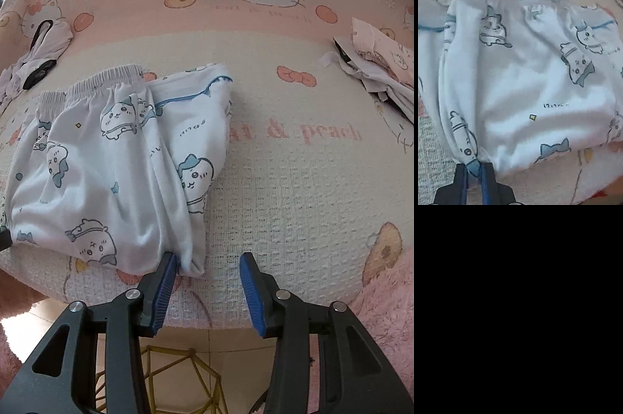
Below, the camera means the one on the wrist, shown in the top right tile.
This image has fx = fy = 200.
Question: Which is the closer of the two, the spot at pixel column 474, row 15 or the spot at pixel column 504, row 151?
Answer: the spot at pixel column 504, row 151

Question: Let me check the distance from the spot at pixel column 461, row 60 to the spot at pixel column 500, row 146. [mm]
Answer: 63 millimeters

Question: How far is the spot at pixel column 420, row 60 from where the picture was taken in mm?
Answer: 129 millimeters

